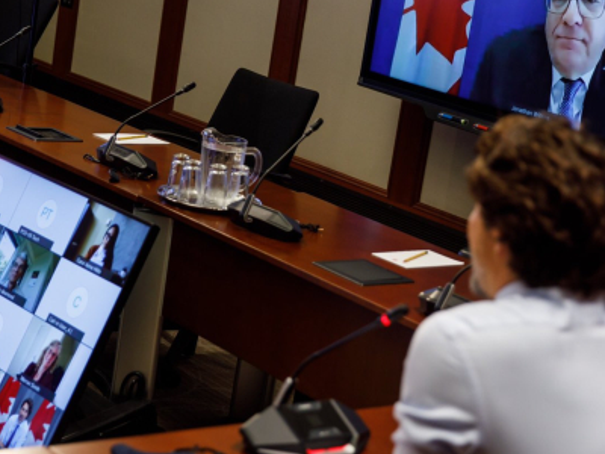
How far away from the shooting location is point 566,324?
4.14 feet

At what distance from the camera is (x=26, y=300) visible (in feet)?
8.75

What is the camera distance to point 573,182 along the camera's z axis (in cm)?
126

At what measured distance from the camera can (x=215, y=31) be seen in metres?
5.96

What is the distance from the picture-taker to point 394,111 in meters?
5.17

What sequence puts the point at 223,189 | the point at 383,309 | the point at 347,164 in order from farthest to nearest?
the point at 347,164 > the point at 223,189 > the point at 383,309

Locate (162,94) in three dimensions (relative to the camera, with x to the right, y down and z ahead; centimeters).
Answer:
(-83, -79, 629)

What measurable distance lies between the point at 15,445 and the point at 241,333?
0.64 metres

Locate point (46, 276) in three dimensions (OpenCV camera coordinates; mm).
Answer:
(-638, 122, 2642)

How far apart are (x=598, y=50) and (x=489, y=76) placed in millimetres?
538

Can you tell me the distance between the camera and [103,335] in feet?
8.03

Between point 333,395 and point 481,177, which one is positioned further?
point 333,395

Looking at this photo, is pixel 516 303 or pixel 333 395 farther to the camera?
pixel 333 395

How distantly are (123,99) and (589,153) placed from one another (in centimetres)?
545

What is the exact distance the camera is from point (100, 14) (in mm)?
6653

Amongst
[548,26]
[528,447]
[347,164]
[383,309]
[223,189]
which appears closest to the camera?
[528,447]

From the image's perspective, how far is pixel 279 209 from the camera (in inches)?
122

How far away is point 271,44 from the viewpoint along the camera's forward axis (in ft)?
18.7

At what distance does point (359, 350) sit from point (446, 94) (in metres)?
2.42

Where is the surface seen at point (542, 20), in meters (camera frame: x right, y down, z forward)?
(0.98, -0.84, 4.31)

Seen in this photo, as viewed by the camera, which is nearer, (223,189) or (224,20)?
(223,189)

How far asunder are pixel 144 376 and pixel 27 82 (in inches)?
94.8

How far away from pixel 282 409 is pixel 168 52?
4726 millimetres
